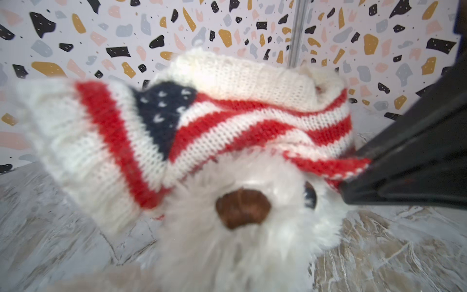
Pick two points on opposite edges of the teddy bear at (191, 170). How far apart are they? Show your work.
True span ≈ 11.1 cm
Edge pixels: (46, 170), (363, 170)
Span in pixels = 363 − 46 = 317 px
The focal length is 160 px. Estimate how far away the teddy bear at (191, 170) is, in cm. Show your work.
Distance = focal length × true span ÷ span in pixels = 160 × 11.1 ÷ 317 = 5.6 cm
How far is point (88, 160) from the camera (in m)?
0.052
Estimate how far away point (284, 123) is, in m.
0.070
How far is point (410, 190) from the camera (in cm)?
6.8
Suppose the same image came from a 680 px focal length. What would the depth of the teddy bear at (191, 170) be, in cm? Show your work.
Distance = focal length × true span ÷ span in pixels = 680 × 11.1 ÷ 317 = 23.8 cm
